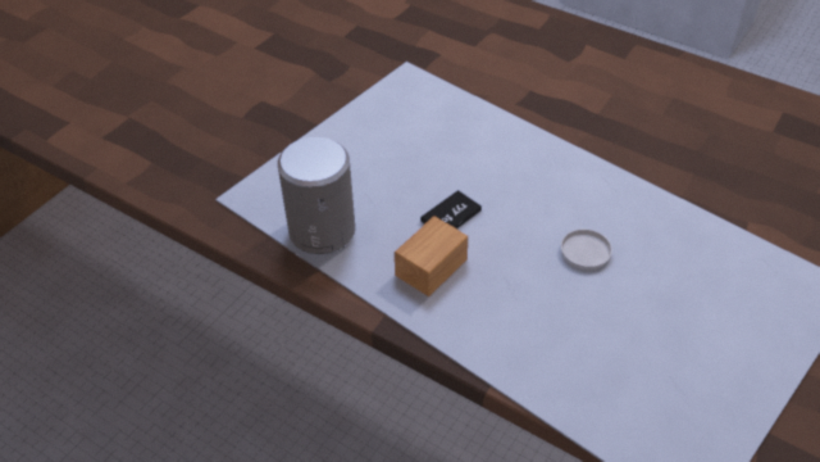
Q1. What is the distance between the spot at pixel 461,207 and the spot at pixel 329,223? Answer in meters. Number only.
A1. 0.159

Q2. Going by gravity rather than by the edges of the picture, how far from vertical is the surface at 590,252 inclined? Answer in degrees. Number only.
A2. 90

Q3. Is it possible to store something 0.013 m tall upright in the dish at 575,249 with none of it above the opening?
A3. No.

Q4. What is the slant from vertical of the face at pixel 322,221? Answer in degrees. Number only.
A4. 0

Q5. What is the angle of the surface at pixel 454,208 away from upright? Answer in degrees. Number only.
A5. 90

